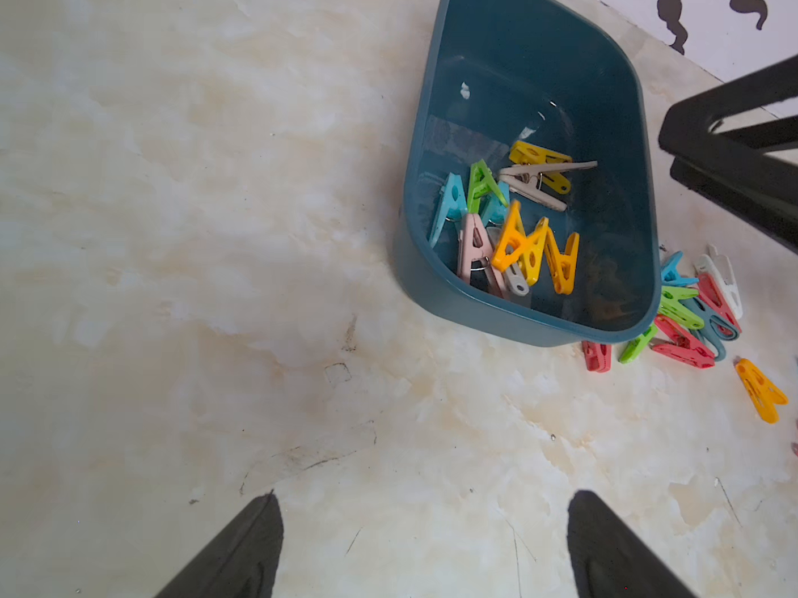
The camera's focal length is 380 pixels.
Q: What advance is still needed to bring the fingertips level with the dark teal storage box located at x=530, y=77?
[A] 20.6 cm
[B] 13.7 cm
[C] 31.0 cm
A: C
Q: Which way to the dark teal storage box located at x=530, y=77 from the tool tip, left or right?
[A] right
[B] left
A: A
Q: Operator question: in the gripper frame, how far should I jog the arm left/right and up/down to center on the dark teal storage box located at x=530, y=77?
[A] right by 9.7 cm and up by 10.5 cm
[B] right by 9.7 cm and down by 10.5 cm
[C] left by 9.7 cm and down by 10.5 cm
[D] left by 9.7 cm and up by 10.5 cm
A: A
